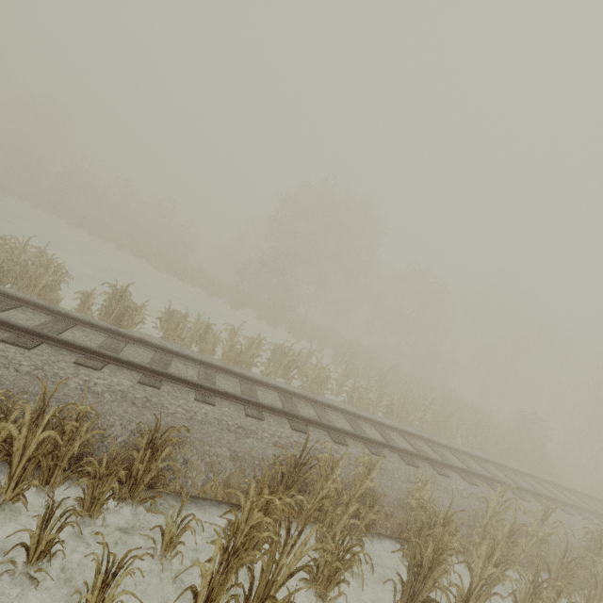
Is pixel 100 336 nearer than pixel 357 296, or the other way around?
pixel 100 336

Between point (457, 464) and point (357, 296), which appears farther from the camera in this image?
point (357, 296)

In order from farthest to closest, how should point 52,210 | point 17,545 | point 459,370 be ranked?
point 459,370 → point 52,210 → point 17,545

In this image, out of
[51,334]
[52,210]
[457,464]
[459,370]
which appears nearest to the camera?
[51,334]

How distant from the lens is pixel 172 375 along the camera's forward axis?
6.88 metres

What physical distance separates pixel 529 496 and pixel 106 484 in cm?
1340

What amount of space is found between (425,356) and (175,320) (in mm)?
24498

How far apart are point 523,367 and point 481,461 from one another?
1321 inches

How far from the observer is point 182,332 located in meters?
10.6

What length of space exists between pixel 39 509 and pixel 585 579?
12038 mm

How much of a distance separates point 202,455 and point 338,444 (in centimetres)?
374

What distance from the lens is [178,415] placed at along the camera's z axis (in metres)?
6.11

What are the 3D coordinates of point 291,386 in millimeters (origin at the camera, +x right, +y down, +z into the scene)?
(-361, 3115, 11016)

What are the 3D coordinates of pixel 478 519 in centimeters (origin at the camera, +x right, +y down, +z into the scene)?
(452, 558, 771)

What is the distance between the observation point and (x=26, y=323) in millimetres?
6613

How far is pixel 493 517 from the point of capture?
295 inches

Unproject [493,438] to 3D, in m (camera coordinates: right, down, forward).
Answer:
(9.69, 6.93, 15.24)

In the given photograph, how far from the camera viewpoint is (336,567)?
173 inches

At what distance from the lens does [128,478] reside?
457 centimetres

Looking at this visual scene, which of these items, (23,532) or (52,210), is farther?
(52,210)

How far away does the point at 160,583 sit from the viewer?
3994 millimetres

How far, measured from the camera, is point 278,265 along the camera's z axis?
2664 cm
